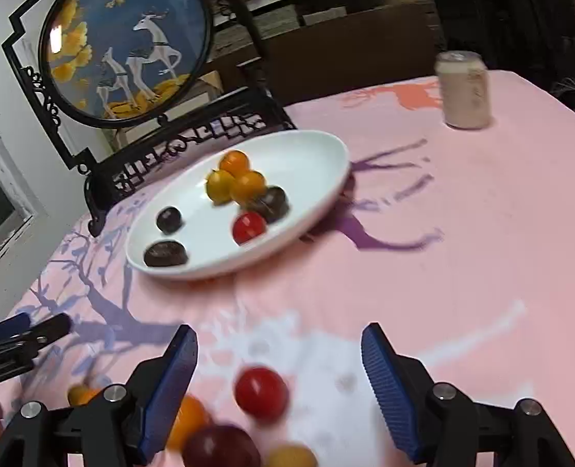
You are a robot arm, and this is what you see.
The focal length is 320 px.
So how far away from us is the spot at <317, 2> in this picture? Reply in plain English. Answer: The distance between the lens and the spot at <317, 2> is 37.7 inches.
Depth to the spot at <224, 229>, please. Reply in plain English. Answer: From the viewpoint of this photo, the spot at <224, 229> is 12.5 inches away.
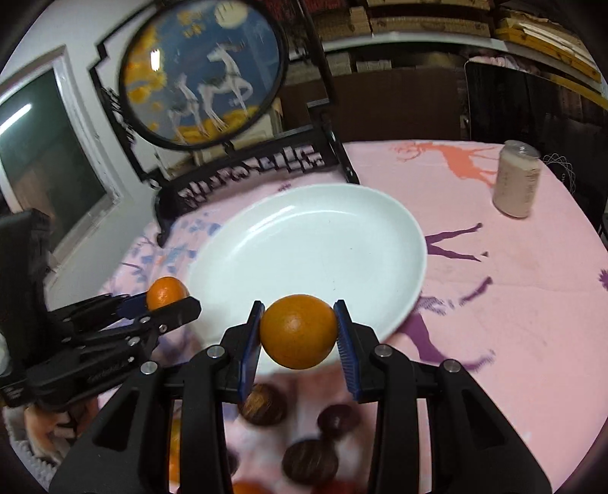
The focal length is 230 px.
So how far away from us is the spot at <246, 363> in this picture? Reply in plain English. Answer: The distance between the lens and the spot at <246, 363> is 2.9 inches.
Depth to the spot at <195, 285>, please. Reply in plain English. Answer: From the viewpoint of this photo, the spot at <195, 285> is 9.7 inches away.
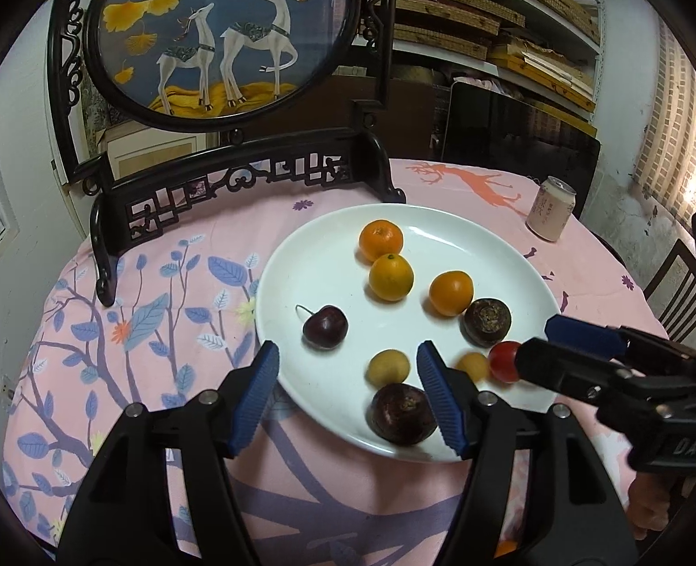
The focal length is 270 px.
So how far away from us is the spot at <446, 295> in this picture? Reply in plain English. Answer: The distance between the lens and the spot at <446, 295> is 7.9 inches.
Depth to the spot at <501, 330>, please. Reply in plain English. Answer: From the viewpoint of this photo, the spot at <501, 330> is 7.2 inches away.
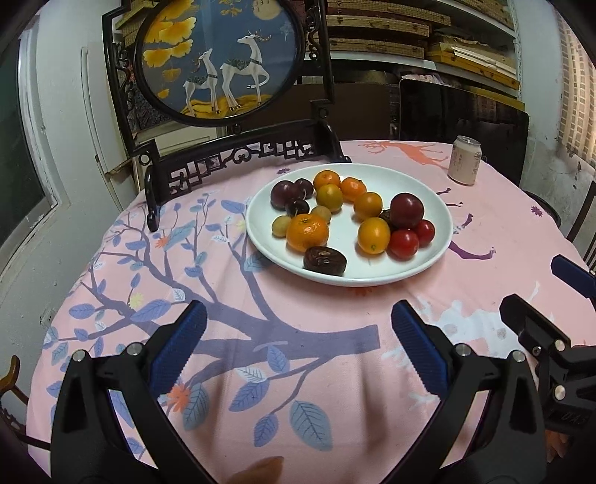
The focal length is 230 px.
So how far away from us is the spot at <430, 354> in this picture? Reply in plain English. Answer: The distance between the lens and the spot at <430, 354> is 2.7 inches.
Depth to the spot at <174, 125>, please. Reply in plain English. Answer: From the viewpoint of this photo, the spot at <174, 125> is 39.7 inches away.
